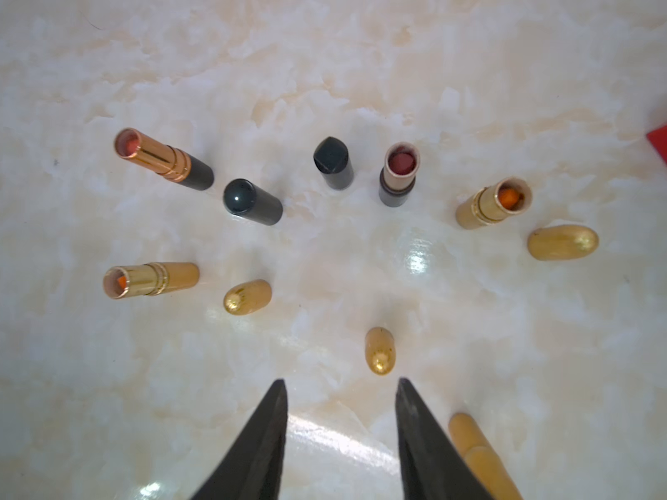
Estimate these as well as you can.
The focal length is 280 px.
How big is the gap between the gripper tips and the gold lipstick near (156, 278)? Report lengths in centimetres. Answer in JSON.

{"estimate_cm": 13.4}

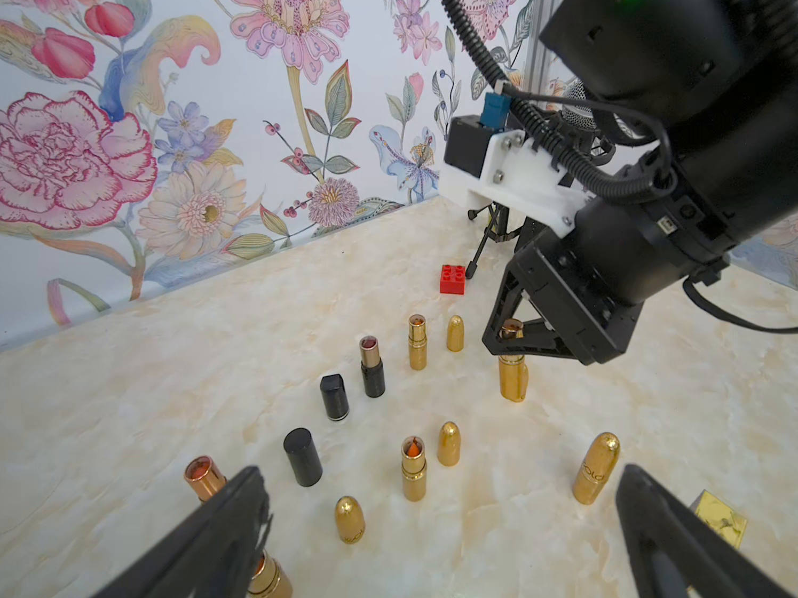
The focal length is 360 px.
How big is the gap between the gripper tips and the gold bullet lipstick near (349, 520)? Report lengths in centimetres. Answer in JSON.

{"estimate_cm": 19.3}

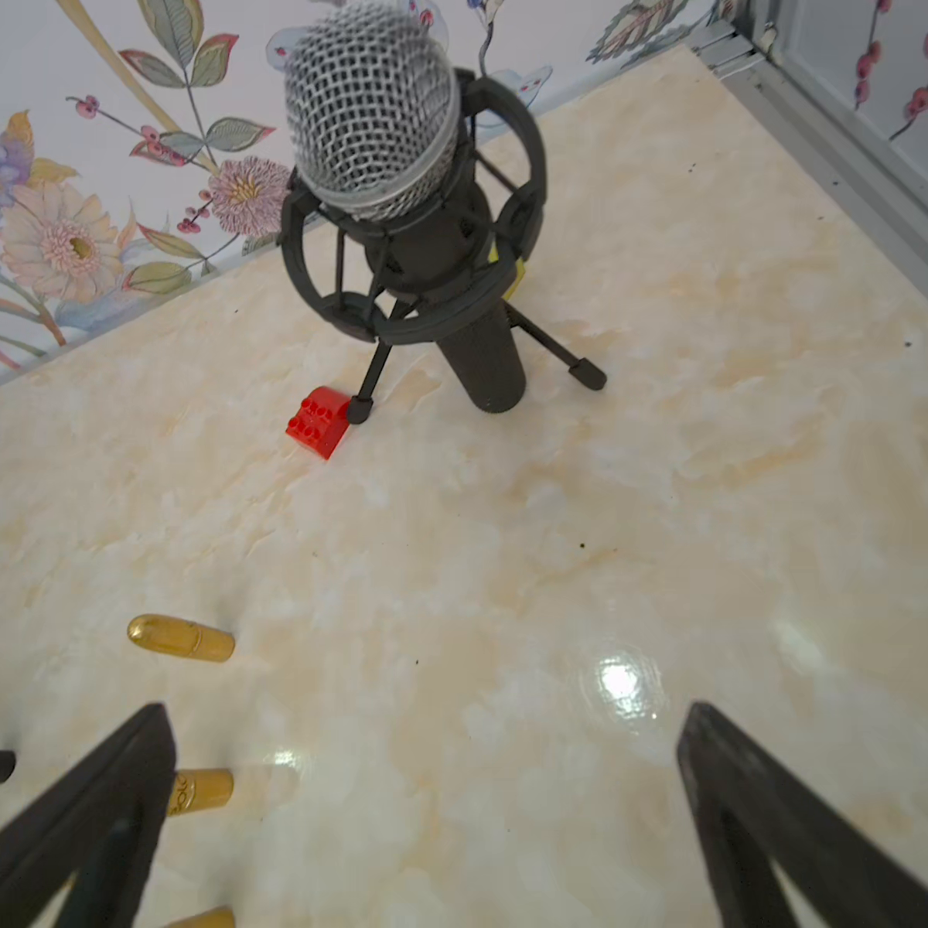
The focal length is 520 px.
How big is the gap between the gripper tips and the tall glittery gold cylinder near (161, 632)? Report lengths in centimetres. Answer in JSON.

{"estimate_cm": 24.2}

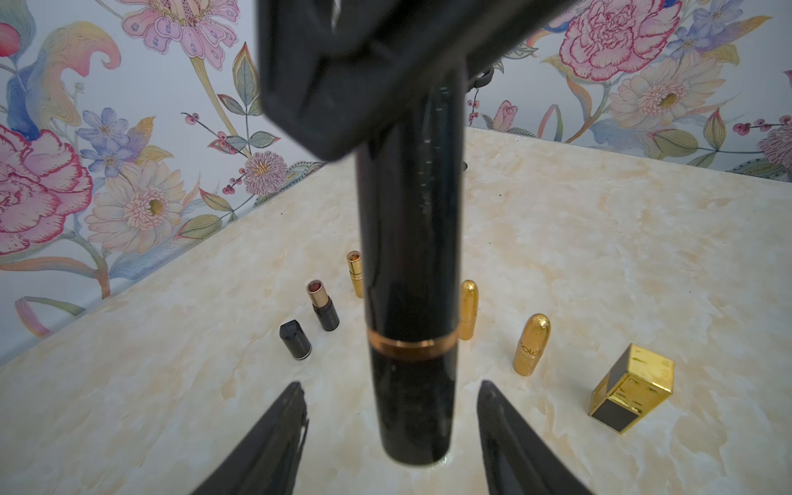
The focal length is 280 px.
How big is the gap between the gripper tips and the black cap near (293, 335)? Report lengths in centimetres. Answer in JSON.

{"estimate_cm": 20.3}

